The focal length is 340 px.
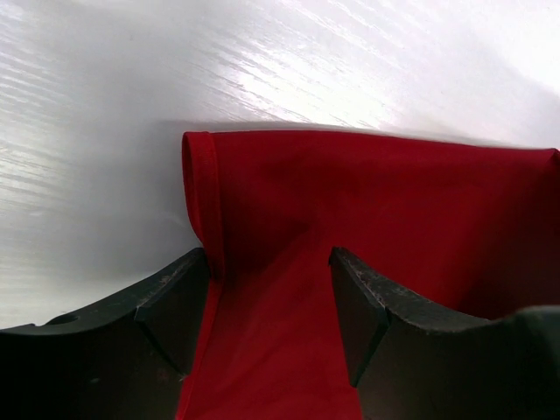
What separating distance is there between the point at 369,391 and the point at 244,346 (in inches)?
3.85

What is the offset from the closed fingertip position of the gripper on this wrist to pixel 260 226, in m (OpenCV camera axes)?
(-0.004, -0.011, -0.003)

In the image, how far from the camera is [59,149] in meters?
0.11

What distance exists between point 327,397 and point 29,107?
21.3cm

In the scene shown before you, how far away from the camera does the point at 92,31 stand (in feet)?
0.34

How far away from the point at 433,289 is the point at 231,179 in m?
0.14

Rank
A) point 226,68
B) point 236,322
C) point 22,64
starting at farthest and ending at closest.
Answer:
point 236,322 > point 226,68 > point 22,64

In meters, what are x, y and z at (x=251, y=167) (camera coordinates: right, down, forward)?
(-0.012, -0.019, 0.135)

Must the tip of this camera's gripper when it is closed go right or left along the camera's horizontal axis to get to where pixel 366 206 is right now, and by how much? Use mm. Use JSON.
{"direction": "right", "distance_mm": 46}

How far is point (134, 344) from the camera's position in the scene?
75mm

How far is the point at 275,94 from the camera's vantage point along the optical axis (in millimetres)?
132

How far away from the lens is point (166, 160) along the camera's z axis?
0.417 feet

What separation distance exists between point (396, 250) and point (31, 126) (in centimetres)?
16.5

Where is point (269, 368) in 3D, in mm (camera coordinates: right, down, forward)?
(-7, 83, 183)

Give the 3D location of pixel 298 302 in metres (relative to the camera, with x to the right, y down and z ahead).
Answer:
(0.008, 0.044, 0.174)

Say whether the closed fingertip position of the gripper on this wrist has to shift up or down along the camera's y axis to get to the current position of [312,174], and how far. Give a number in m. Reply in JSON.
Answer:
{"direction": "up", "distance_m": 0.033}

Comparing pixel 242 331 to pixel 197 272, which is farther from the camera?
pixel 242 331

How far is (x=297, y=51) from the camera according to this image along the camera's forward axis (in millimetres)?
128

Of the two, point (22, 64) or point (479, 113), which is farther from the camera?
point (479, 113)

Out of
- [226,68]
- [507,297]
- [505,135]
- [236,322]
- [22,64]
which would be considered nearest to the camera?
[22,64]

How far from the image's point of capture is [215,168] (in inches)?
5.12

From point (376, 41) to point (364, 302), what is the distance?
0.352ft

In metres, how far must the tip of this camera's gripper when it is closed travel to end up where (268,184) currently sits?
0.03

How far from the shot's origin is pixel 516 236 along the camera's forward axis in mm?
211

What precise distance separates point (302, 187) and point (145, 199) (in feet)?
0.21

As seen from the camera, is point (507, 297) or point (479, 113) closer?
point (479, 113)

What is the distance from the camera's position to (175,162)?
0.422 feet
